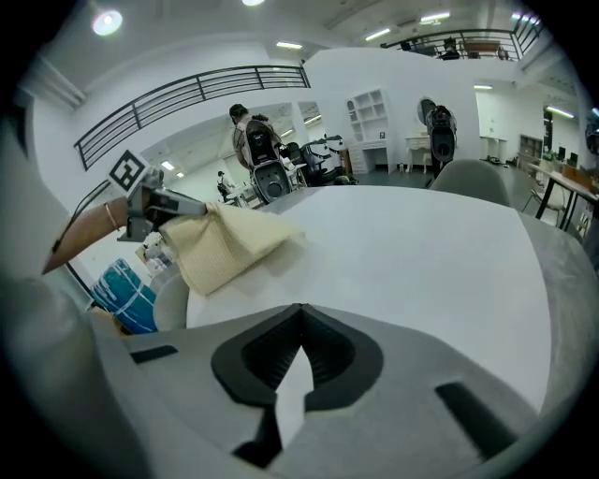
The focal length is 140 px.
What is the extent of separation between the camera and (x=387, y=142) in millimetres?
2459

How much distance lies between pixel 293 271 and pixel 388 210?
11.68 inches

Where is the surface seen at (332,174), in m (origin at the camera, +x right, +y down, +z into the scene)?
(0.768, -1.454, 3.253)

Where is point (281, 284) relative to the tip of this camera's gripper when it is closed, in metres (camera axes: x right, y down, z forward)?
(-0.028, 0.037, 0.137)

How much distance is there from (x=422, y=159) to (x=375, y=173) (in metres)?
1.118

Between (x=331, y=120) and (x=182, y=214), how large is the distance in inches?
182.52

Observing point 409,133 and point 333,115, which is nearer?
point 409,133

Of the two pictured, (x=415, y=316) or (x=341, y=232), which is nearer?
(x=415, y=316)

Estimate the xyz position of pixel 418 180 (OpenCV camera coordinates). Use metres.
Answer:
(2.184, -1.007, 2.091)

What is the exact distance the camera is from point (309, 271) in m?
0.250

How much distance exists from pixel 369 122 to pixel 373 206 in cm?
379.3

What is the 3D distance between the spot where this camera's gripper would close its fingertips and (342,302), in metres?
0.108

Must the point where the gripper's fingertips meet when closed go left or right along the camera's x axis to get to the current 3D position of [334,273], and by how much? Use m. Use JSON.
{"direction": "right", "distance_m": 0.064}

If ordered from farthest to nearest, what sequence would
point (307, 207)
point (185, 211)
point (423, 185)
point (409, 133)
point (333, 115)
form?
point (333, 115), point (409, 133), point (423, 185), point (307, 207), point (185, 211)

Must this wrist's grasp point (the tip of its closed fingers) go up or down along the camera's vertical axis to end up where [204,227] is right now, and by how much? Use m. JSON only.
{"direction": "up", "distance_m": 0.065}

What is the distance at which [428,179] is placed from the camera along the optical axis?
2.003 meters

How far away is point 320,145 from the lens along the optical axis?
3.147m

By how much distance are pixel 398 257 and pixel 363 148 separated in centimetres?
361.7

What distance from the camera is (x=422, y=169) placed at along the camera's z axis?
240.6cm

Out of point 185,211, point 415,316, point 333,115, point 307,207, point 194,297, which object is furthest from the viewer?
point 333,115

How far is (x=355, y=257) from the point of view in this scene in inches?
9.84

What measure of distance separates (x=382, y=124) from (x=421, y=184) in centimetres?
182.4

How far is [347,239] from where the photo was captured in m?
0.302

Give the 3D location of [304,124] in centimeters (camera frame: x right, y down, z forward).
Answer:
(10.2, -308.9, 342.2)

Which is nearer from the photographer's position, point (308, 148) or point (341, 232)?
point (341, 232)

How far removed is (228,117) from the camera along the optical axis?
8.469ft

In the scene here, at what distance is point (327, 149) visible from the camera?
127.94 inches
